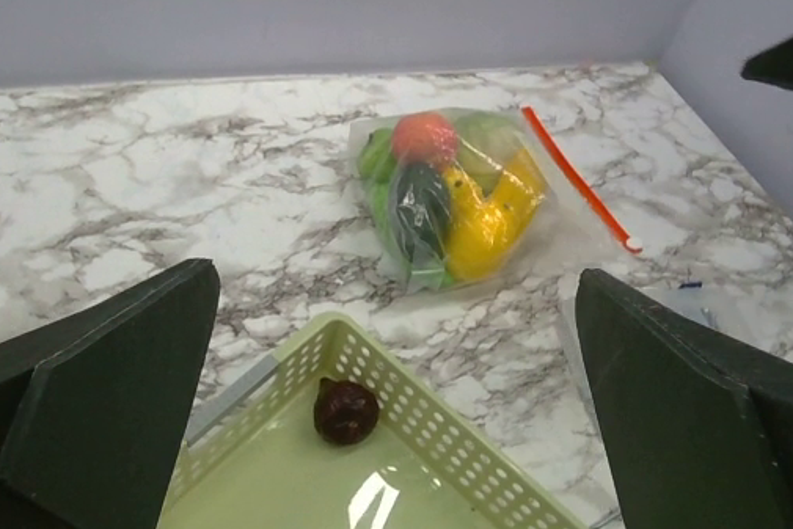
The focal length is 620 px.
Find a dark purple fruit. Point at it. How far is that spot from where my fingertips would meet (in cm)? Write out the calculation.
Where the fingertips would meet: pixel (390, 284), depth ~ 14.9 cm
Dark purple fruit: pixel (344, 412), depth ~ 46.7 cm
Ahead = object depth - fingertip depth = 46.7 - 14.9 = 31.8 cm
Right of the fingertips ~ -4.9 cm
Down from the fingertips ~ 13.7 cm
Distance = sqrt(ahead**2 + right**2 + down**2) = sqrt(31.8**2 + (-4.9)**2 + 13.7**2) = 35.0 cm
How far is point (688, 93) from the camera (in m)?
0.990
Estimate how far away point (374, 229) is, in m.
0.650
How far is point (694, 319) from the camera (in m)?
0.662
